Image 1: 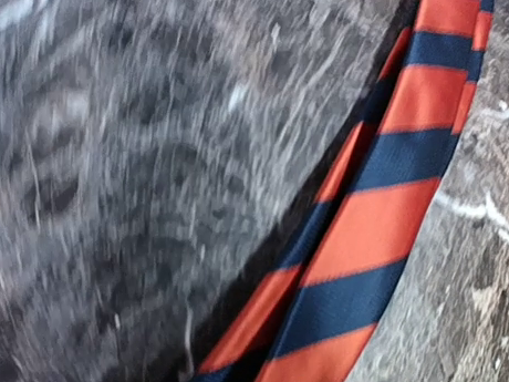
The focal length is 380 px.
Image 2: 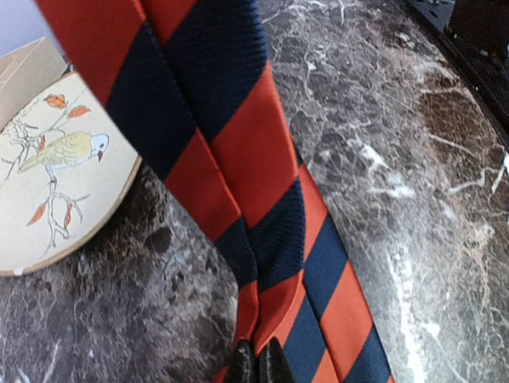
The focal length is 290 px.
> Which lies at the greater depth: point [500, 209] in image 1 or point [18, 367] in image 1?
point [500, 209] in image 1
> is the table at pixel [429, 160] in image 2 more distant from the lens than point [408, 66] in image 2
no
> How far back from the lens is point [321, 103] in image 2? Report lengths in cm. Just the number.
19.4
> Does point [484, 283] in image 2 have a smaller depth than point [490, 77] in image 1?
yes
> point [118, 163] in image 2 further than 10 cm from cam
yes
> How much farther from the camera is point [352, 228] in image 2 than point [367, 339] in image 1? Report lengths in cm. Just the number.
2.8
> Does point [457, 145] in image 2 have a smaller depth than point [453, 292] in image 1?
no
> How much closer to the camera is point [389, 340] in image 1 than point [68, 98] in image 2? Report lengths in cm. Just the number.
10.4
